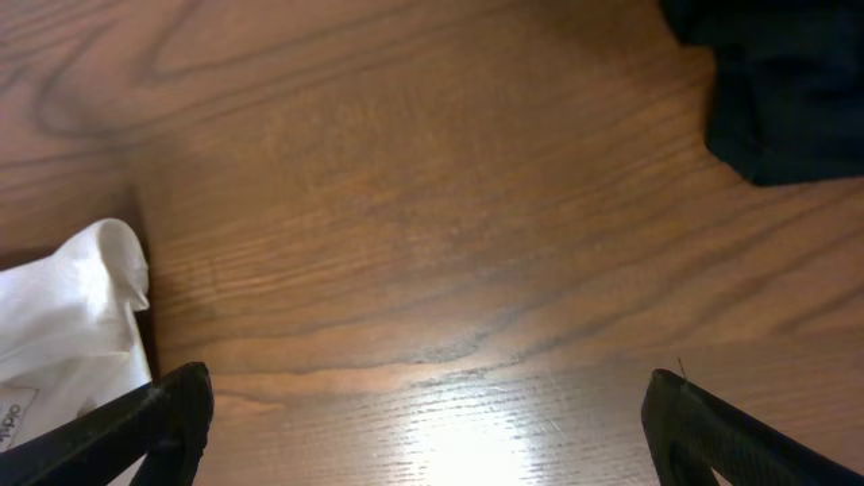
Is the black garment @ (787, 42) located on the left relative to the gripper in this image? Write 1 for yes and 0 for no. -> 0
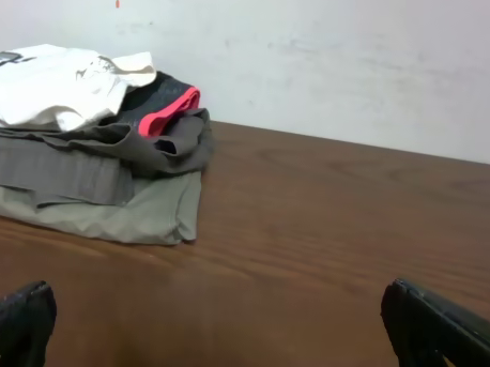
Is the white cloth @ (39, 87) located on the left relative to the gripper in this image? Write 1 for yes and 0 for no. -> 1
